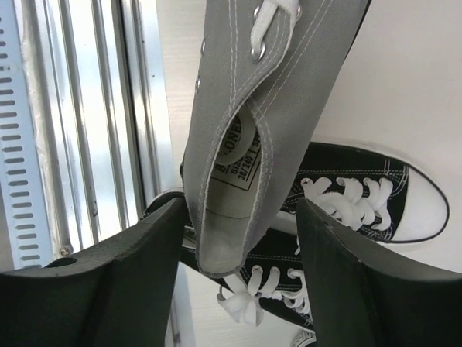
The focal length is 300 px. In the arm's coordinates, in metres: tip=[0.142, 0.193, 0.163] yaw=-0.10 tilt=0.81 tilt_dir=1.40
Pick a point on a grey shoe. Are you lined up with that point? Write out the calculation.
Grey shoe: pixel (281, 31)
Where the gripper would land if lowered vertically: (238, 201)
Gap right in the image ≈ 0.013 m
Gap up in the image ≈ 0.073 m
Image right, in the arm's axes = (cos(yaw), sin(yaw)) = (cos(-0.10), sin(-0.10)) = (0.995, -0.100)
Image up, in the arm's axes = (-sin(yaw), cos(yaw)) = (0.100, 0.995)
Move = gap right * image right + gap up * image up = 0.013 * (0.995, -0.100) + 0.073 * (0.100, 0.995) = (0.020, 0.071) m
Target = tip + move = (0.142, 0.193) + (0.020, 0.071) = (0.162, 0.264) m
Length of the move = sqrt(0.020^2 + 0.071^2) = 0.074 m
Lined up (within 0.02 m)? 0.074 >= 0.02, so no
